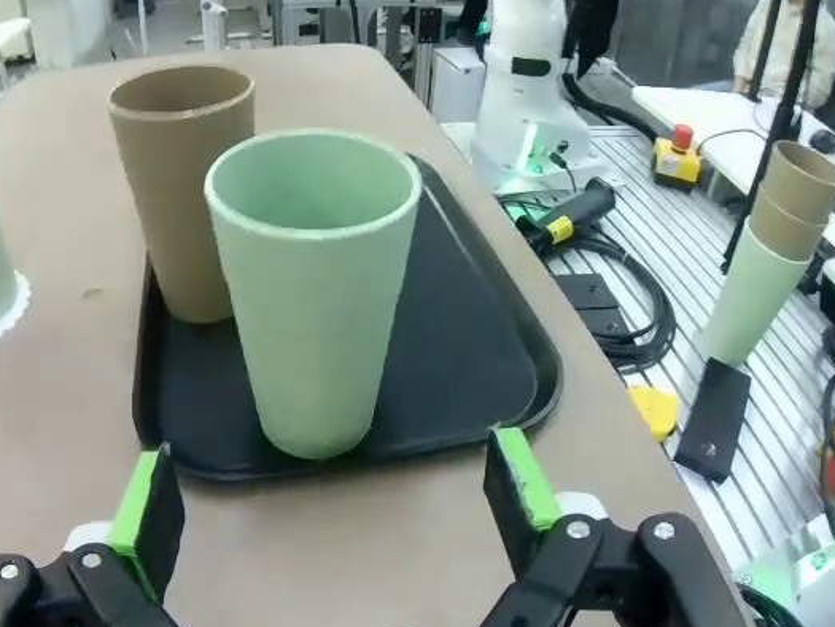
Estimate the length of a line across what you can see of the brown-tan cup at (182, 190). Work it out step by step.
True size ≈ 16.2 cm
Edges: (182, 67), (182, 319)
Size in pixels = 319 - 67 = 252 px
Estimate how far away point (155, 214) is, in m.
0.32
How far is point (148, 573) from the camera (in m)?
0.10
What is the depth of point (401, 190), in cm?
23.5
